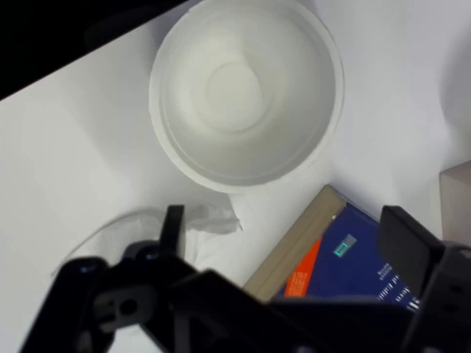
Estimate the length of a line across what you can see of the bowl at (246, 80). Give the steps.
Real size: about 16.2 cm
Opposite edges: (149, 96), (342, 96)
Apparent size = 342 - 149 = 193 px
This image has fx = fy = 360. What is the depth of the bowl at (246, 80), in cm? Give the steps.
Depth = focal length * real size / apparent size = 360 * 16.2 / 193 = 30.2 cm
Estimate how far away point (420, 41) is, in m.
0.367
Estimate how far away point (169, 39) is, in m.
0.267
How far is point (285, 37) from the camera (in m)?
0.302
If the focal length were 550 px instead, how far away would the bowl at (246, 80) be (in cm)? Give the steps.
Depth = focal length * real size / apparent size = 550 * 16.2 / 193 = 46.2 cm
